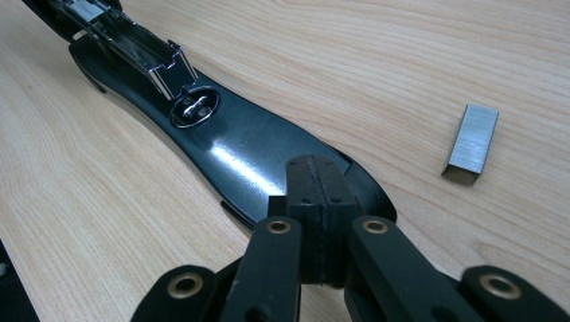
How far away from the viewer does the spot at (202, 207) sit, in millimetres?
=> It's about 137 mm away.
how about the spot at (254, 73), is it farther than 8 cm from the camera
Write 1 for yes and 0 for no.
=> 1
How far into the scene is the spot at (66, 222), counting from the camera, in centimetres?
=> The spot at (66, 222) sits about 14.6 cm away.
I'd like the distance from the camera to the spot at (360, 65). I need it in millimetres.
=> Somewhere near 170 mm.
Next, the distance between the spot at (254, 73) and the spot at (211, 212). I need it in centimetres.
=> About 9.3 cm, straight-line.
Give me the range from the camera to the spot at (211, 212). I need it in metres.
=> Close to 0.135 m.
